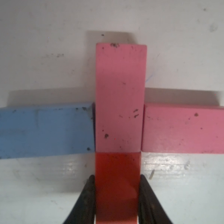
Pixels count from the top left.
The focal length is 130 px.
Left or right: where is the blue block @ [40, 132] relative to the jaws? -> Easy: left.
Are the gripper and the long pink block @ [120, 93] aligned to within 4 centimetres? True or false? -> false
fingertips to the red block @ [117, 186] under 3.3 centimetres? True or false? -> true
